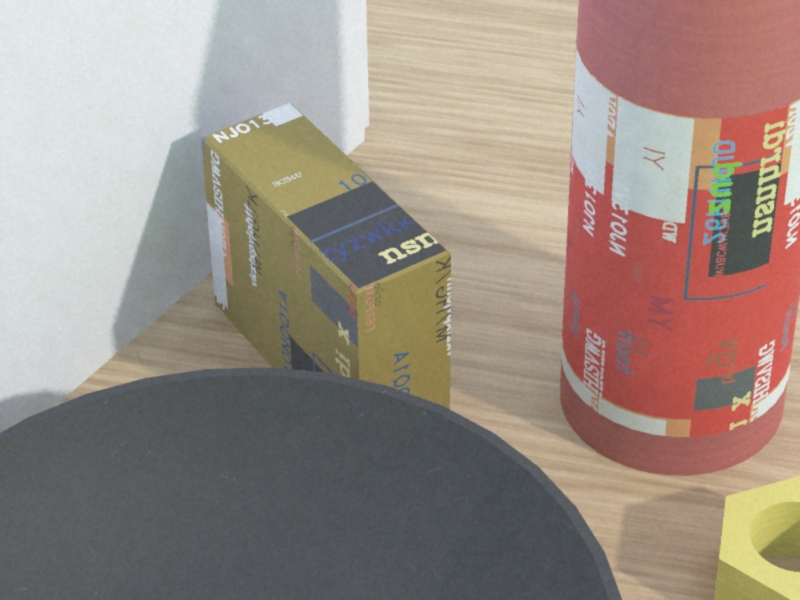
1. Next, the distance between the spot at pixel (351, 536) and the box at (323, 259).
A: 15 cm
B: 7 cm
B
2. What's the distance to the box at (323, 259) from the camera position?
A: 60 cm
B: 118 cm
A
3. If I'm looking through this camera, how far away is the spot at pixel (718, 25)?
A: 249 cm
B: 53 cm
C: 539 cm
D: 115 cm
B
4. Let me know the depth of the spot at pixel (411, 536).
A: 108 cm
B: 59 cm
B
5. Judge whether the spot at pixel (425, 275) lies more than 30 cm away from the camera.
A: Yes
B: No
A
